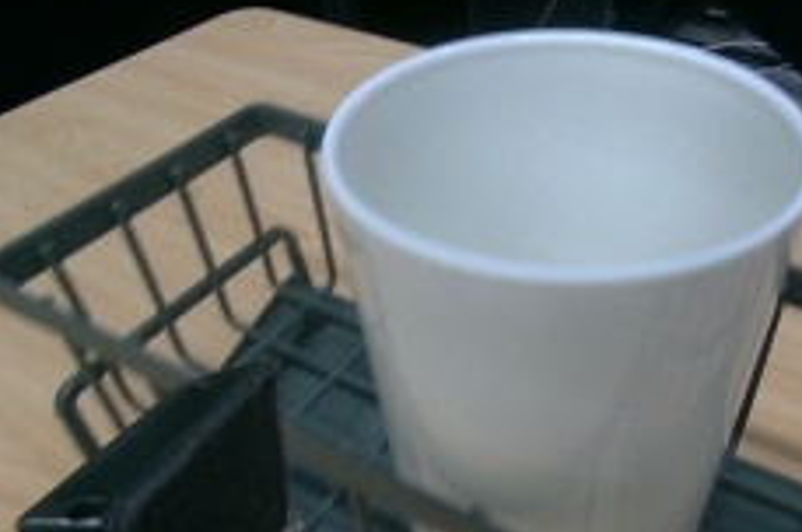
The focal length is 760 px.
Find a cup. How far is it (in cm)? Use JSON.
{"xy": [572, 169], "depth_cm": 14.8}
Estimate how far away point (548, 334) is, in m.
0.094
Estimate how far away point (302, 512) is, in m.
0.219
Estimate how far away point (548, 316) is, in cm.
9.2
